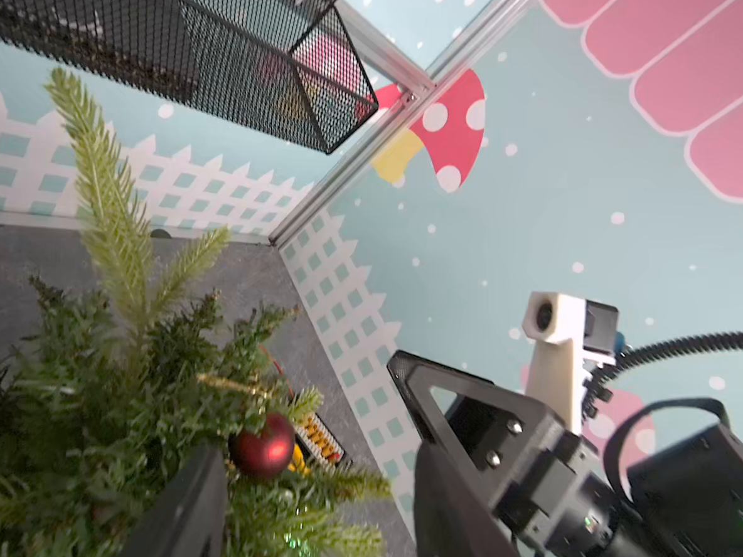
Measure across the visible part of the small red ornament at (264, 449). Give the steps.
Real size ≈ 2.5 cm
Opposite edges: (237, 467), (293, 430)
Size in the image = √((293 − 237)² + (467 − 430)²) = 67 px
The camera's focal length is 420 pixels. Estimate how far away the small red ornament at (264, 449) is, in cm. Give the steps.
Distance = focal length × real size ÷ size in the image = 420 × 2.5 ÷ 67 = 15.7 cm
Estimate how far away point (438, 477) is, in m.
0.085
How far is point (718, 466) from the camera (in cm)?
22.7
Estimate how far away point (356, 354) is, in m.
0.854
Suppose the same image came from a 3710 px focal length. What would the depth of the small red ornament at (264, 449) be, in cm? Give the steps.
Distance = focal length × real size ÷ size in the image = 3710 × 2.5 ÷ 67 = 138.4 cm
